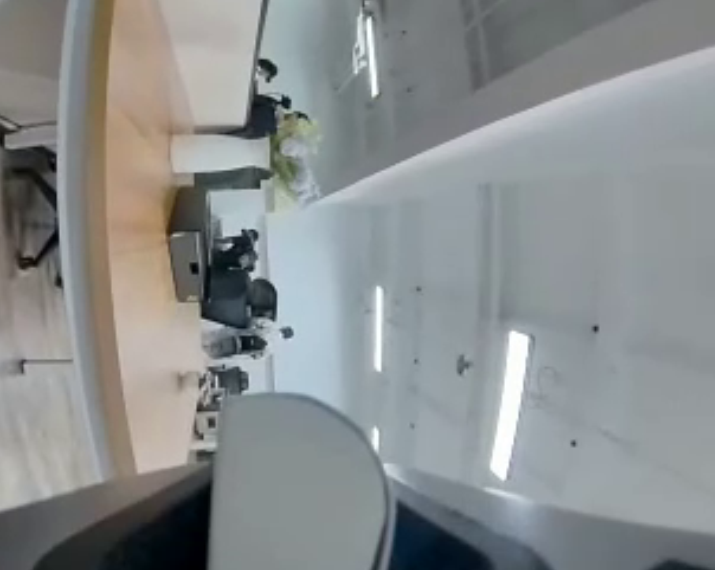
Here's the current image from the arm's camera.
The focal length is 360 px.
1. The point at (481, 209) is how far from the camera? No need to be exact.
149 inches
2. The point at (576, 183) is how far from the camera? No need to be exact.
113 inches
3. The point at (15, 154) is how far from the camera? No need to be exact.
39 inches
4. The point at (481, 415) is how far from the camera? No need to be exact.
158 inches
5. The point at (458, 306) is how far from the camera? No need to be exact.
172 inches
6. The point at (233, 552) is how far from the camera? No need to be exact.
3 inches
